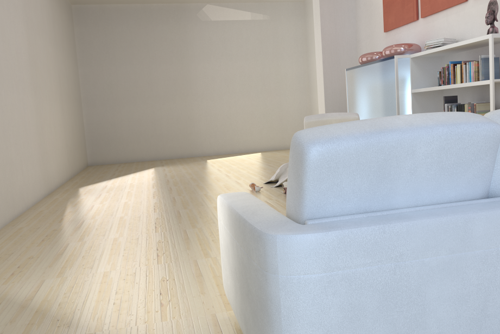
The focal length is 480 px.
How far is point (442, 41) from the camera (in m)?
6.14
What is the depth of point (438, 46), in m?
6.14
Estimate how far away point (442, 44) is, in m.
6.14
